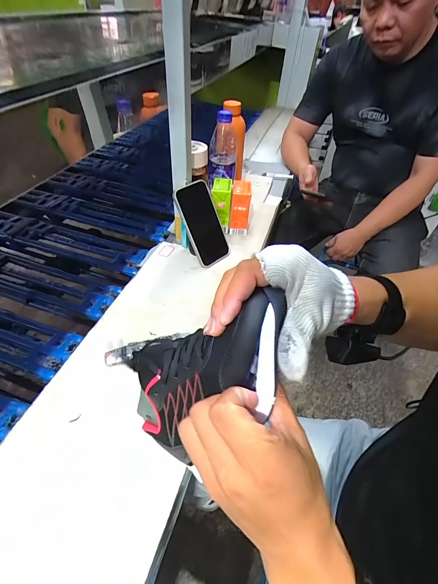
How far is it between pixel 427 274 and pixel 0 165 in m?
1.097

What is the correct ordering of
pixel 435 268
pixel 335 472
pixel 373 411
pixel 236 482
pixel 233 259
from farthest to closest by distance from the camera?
pixel 373 411 → pixel 233 259 → pixel 335 472 → pixel 435 268 → pixel 236 482

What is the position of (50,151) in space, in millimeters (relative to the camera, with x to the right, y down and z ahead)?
(-517, -432, 891)

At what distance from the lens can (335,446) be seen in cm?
46.9

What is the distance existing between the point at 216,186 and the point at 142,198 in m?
0.393

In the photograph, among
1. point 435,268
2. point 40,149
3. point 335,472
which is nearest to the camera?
point 435,268

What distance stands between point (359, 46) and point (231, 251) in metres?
0.709

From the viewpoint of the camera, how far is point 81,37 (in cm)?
89.0

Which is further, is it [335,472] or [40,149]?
[40,149]

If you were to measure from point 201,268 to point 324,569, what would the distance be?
0.477 meters

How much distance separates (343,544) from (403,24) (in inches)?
38.45

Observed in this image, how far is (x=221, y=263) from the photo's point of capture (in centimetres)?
60.4

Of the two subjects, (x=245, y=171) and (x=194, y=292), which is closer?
(x=194, y=292)

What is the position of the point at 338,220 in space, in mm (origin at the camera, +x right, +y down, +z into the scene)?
(425, -257, 1032)

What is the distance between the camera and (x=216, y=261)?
603 mm

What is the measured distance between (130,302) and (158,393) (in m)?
0.269

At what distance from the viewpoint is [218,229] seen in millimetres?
605

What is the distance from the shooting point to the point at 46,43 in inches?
27.21

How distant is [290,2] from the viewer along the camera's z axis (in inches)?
53.31

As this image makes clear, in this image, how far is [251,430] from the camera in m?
0.191

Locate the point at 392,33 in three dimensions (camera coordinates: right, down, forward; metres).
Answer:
(0.408, -0.608, 0.681)

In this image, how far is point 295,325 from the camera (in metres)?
0.227

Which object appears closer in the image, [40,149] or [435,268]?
[435,268]
